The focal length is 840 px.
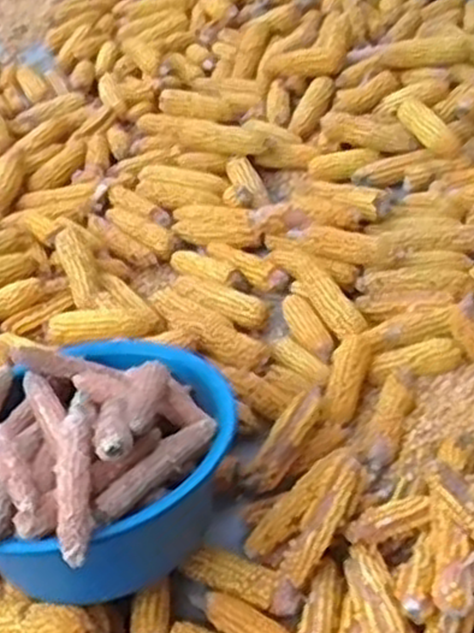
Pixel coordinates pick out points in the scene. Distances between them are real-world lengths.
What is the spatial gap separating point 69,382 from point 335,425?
0.349 meters

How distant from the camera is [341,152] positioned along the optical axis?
5.156ft

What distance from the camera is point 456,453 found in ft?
3.301

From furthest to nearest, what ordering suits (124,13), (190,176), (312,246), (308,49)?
1. (124,13)
2. (308,49)
3. (190,176)
4. (312,246)

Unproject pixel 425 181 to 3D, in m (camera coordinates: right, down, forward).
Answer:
(0.333, -0.236, 1.484)

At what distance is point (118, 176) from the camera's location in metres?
1.563

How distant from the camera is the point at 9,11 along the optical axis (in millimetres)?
2178

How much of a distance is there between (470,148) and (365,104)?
265 millimetres

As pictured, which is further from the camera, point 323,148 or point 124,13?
point 124,13

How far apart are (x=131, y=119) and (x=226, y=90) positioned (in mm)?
206

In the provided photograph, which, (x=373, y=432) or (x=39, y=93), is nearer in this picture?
(x=373, y=432)

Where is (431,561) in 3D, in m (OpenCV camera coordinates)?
(0.213, 0.268, 0.887)

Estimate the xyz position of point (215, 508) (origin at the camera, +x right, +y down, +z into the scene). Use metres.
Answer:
(-0.026, 0.238, 1.023)

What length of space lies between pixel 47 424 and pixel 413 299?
59.1 cm

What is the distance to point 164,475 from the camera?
0.819 meters

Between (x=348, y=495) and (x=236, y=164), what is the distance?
0.770 m

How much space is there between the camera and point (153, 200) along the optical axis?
1.496 metres

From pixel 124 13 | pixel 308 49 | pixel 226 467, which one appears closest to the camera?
pixel 226 467

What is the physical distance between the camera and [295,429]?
1.034 meters

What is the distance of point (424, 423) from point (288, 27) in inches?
38.55

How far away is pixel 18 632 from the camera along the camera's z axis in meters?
0.872

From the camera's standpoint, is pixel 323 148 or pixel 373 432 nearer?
pixel 373 432

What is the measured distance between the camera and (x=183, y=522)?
963 mm
